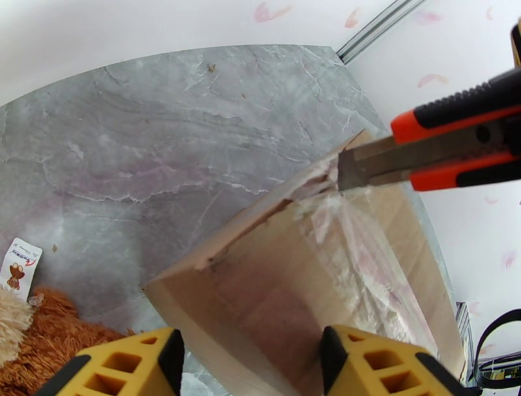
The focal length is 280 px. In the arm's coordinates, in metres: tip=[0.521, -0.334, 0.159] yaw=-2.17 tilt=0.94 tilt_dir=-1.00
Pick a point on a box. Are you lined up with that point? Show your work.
Box: pixel (312, 286)
Spot straight below the gripper: (260, 338)
Gap right in the image ~ 0.017 m
Gap up in the image ~ 0.019 m
Image right, in the arm's axes = (cos(yaw), sin(yaw)) = (cos(-2.17), sin(-2.17)) = (-0.564, -0.826)
Image up, in the arm's axes = (-sin(yaw), cos(yaw)) = (0.826, -0.564)
Move = gap right * image right + gap up * image up = 0.017 * (-0.564, -0.826) + 0.019 * (0.826, -0.564) = (0.006, -0.025) m
Target = tip + move = (0.521, -0.334) + (0.006, -0.025) = (0.527, -0.359) m
Distance to move = sqrt(0.006**2 + (-0.025)**2) = 0.026 m
Lined up (within 0.02 m)? 0.026 >= 0.02, so no
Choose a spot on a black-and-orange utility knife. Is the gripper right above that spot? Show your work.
Black-and-orange utility knife: pixel (456, 137)
Spot straight below the gripper: (260, 338)
Gap right in the image ~ 0.032 m
Gap up in the image ~ 0.057 m
Image right, in the arm's axes = (cos(yaw), sin(yaw)) = (cos(-2.17), sin(-2.17)) = (-0.564, -0.826)
Image up, in the arm's axes = (-sin(yaw), cos(yaw)) = (0.826, -0.564)
Move = gap right * image right + gap up * image up = 0.032 * (-0.564, -0.826) + 0.057 * (0.826, -0.564) = (0.029, -0.059) m
Target = tip + move = (0.521, -0.334) + (0.029, -0.059) = (0.550, -0.393) m
Distance to move = sqrt(0.029**2 + (-0.059)**2) = 0.066 m
Lined up (within 0.02 m)? 0.066 >= 0.02, so no
